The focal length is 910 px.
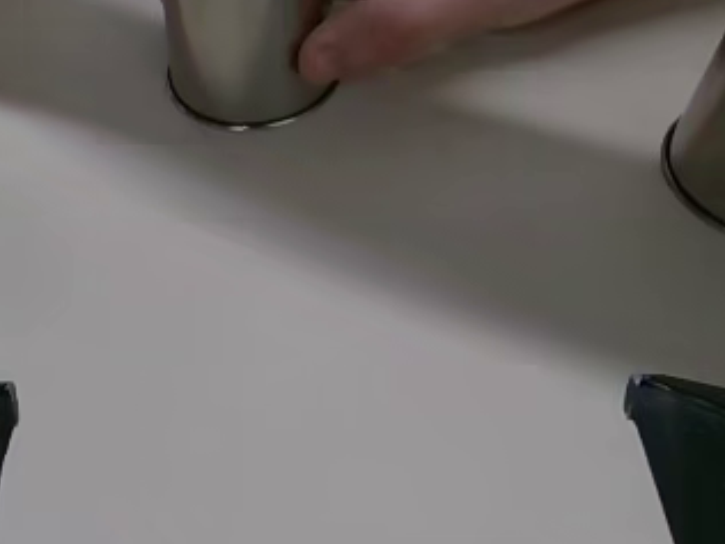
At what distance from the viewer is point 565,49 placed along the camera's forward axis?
32.6 centimetres

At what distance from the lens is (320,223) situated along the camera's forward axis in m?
0.274

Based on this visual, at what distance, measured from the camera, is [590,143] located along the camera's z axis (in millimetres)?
299

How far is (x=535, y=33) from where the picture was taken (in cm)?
33.0

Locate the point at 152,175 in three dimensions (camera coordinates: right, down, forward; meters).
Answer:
(-0.067, -0.031, 0.285)

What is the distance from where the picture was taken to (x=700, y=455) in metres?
0.094

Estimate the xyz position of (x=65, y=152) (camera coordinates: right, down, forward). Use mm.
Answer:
(-97, -39, 289)

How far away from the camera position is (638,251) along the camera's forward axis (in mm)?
272

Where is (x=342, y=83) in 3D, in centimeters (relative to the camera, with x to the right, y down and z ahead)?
(-0.7, -6.4, 31.4)

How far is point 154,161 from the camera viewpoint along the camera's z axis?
0.288m

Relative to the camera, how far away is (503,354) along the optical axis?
244mm

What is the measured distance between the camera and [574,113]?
30.7cm
